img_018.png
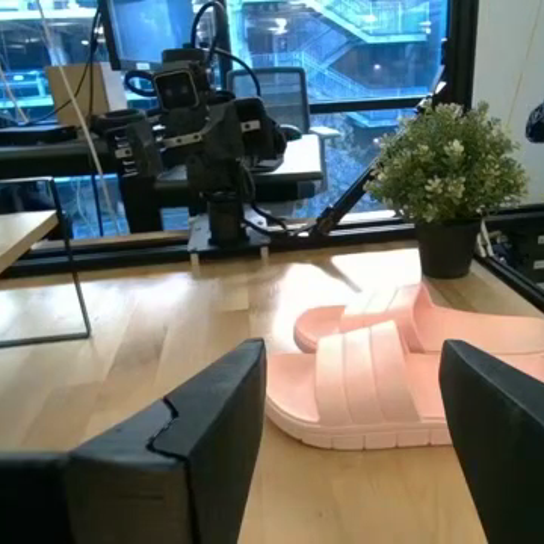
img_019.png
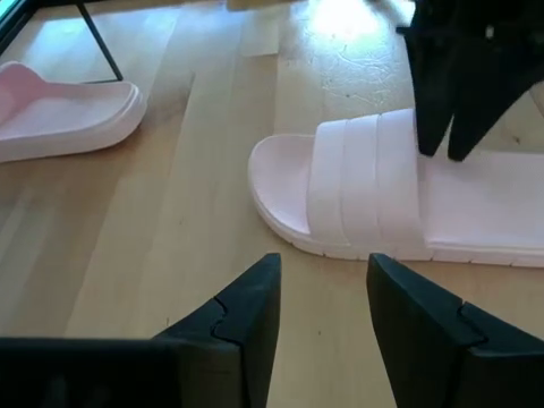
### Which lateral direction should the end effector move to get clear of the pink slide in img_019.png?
right

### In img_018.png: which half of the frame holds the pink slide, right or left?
right

